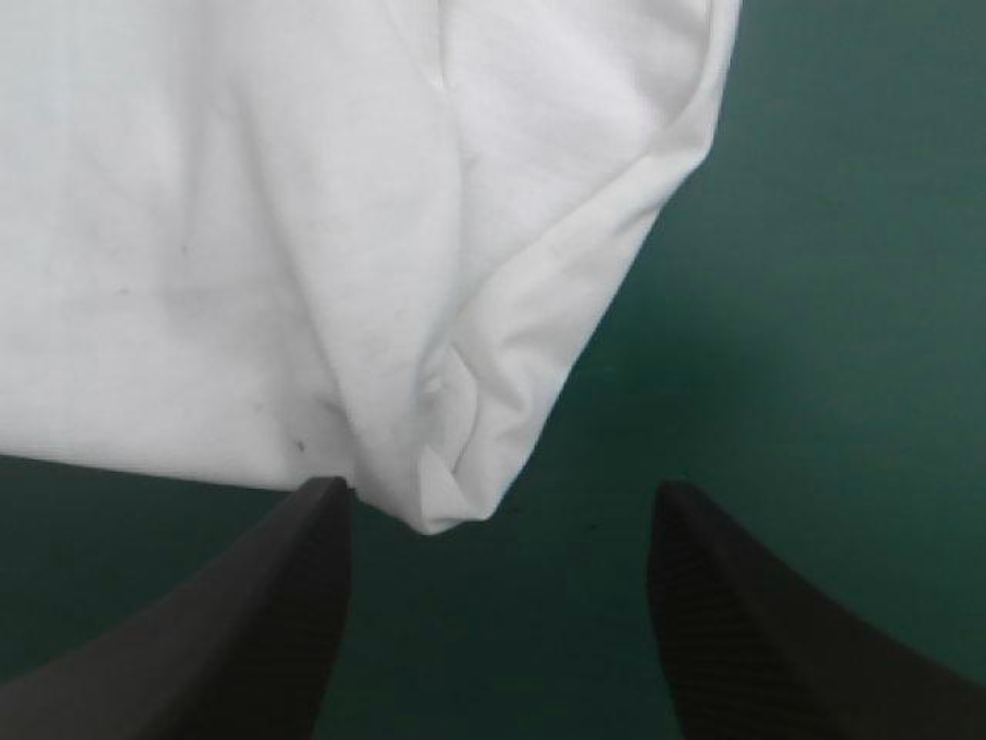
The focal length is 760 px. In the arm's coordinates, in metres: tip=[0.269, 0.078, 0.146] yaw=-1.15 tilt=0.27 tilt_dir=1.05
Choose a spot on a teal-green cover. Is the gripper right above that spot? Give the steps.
Teal-green cover: at (834, 232)
Spot straight below the gripper: (530, 448)
Error right in the image ≈ 0.064 m
Error up in the image ≈ 0.048 m
Image right, in the arm's axes = (cos(yaw), sin(yaw)) = (cos(-1.15), sin(-1.15)) = (0.408, -0.913)
Image up, in the arm's axes = (-sin(yaw), cos(yaw)) = (0.913, 0.408)
Move = error right * image right + error up * image up = 0.064 * (0.408, -0.913) + 0.048 * (0.913, 0.408) = (0.070, -0.039) m
Target = tip + move = (0.269, 0.078) + (0.070, -0.039) = (0.339, 0.039) m
Length of the move = sqrt(0.070^2 + (-0.039)^2) = 0.080 m
Lined up (within 0.02 m)? 0.080 >= 0.02, so no
